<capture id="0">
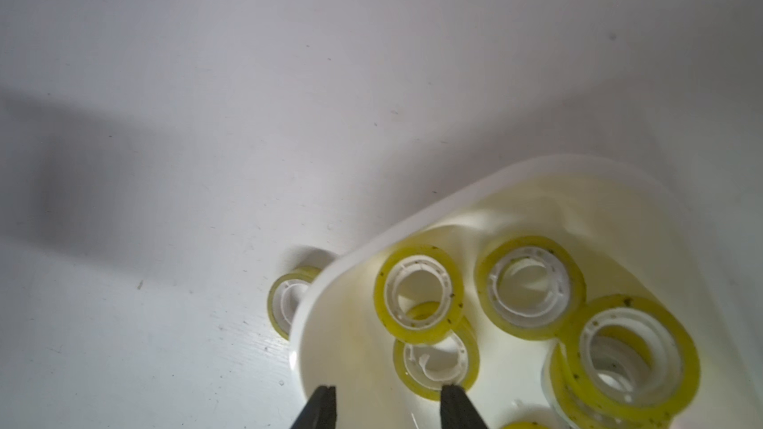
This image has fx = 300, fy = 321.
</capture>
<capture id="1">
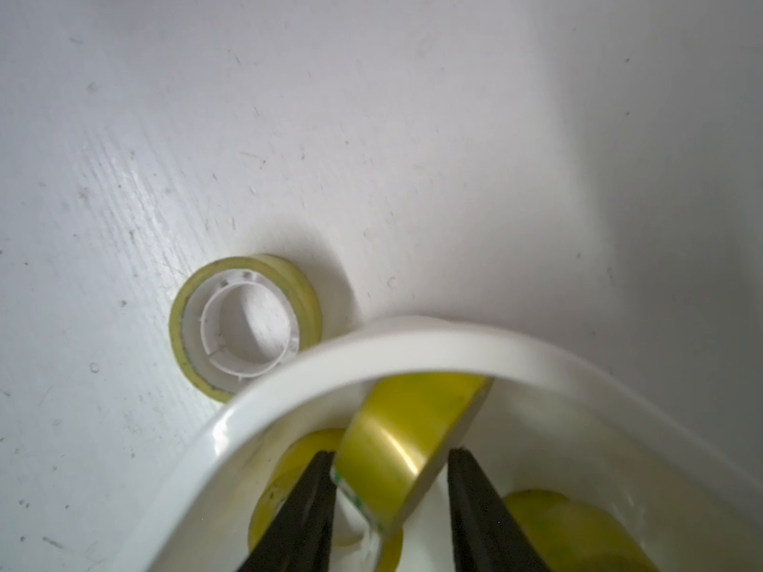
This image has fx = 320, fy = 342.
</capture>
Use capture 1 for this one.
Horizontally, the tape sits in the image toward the left.
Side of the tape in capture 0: right.
